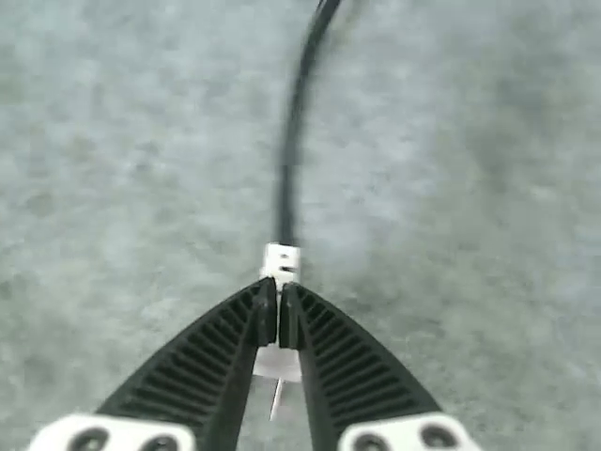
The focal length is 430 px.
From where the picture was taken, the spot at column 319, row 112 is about 13 cm away.
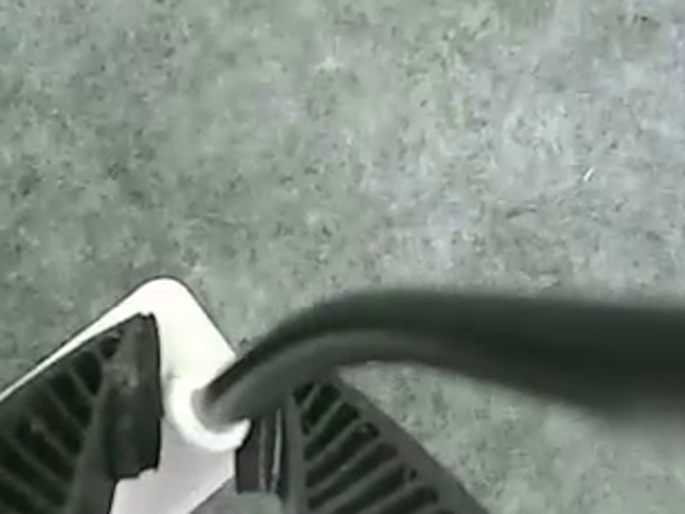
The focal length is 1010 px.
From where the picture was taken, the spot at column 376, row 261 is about 16 cm away.
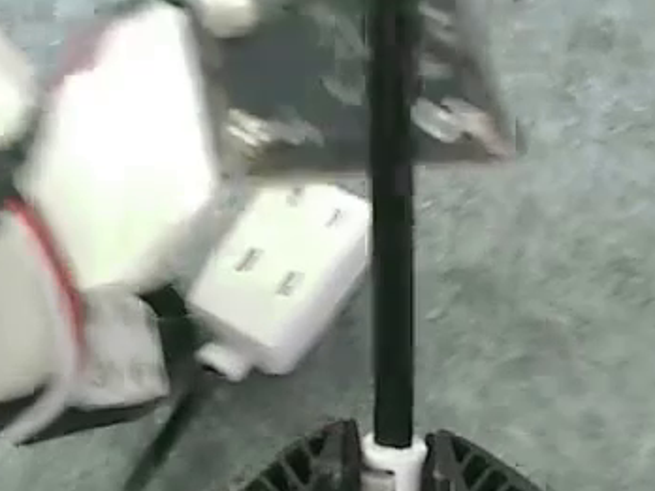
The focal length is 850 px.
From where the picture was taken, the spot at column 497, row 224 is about 24 cm away.
